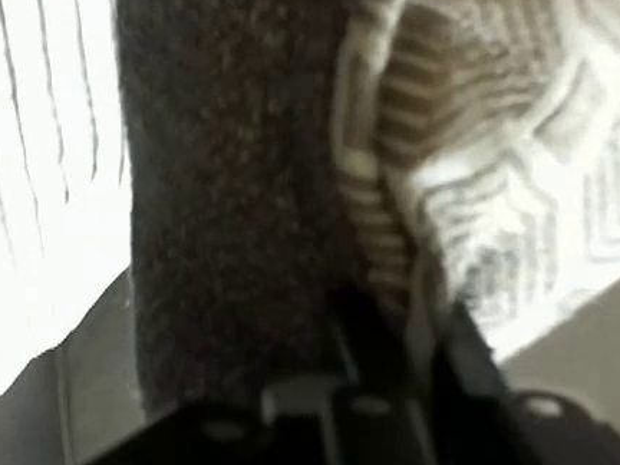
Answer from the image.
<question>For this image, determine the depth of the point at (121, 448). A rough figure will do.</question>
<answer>0.11m.</answer>
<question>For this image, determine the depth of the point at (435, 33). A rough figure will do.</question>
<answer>0.17m.</answer>
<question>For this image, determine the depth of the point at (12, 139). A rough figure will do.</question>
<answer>0.44m.</answer>
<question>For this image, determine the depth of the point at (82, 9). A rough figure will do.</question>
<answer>0.42m.</answer>
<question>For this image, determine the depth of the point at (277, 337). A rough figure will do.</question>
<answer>0.17m.</answer>
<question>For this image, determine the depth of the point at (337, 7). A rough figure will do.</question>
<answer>0.16m.</answer>
